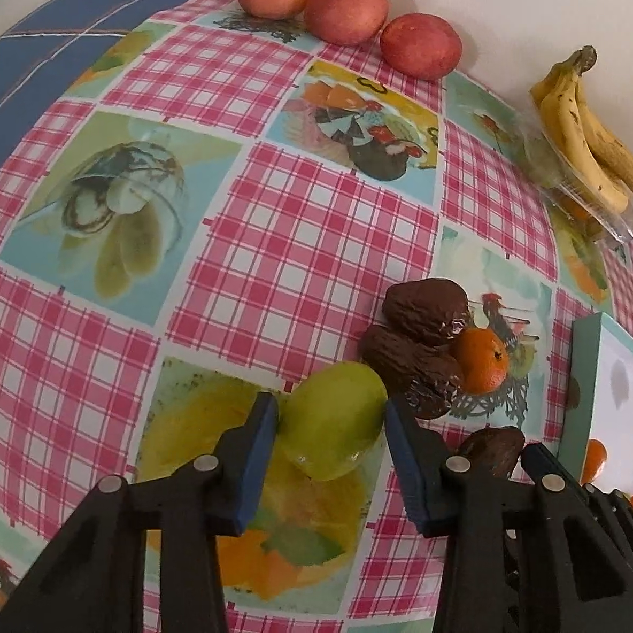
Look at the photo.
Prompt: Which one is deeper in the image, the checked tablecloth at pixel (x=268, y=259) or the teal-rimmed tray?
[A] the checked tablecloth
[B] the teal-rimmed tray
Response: B

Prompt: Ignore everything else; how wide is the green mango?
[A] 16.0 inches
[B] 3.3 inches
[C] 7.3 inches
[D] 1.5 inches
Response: D

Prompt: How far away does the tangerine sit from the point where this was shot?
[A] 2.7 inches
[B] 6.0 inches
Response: B

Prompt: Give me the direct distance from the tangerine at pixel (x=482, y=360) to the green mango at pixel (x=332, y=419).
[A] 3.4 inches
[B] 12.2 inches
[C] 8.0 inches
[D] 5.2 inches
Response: A

